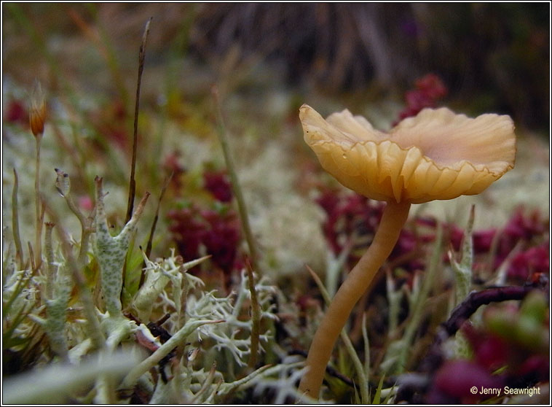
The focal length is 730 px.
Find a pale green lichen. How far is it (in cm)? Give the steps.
Pixel: (113, 251)
Opposite edges: (101, 179), (111, 315)
Size in the image = √((111 - 101)² + (315 - 179)²) = 136 px
Real size ≈ 1.2 cm
Distance from the camera = focal length · real size / size in the image = 730 · 1.2 / 136 = 6.4 cm
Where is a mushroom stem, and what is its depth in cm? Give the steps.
Pixel: (352, 295)
Opposite edges: (301, 390), (403, 202)
Size in the image = √((403 - 301)² + (390 - 202)²) = 214 px
Real size ≈ 2.0 cm
Distance from the camera = focal length · real size / size in the image = 730 · 2.0 / 214 = 6.8 cm
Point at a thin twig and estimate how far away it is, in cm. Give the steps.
Pixel: (136, 115)
Opposite edges: (126, 222), (151, 17)
Size in the image = √((151 - 126)² + (222 - 17)²) = 207 px
Real size ≈ 2.0 cm
Distance from the camera = focal length · real size / size in the image = 730 · 2.0 / 207 = 7.1 cm
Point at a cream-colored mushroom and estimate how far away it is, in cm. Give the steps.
Pixel: (397, 183)
Opposite edges: (299, 386), (450, 111)
Size in the image = √((450 - 299)² + (386 - 111)²) = 314 px
Real size ≈ 2.9 cm
Distance from the camera = focal length · real size / size in the image = 730 · 2.9 / 314 = 6.7 cm
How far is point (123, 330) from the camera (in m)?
0.07
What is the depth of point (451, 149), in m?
0.07
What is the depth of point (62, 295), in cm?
6.3
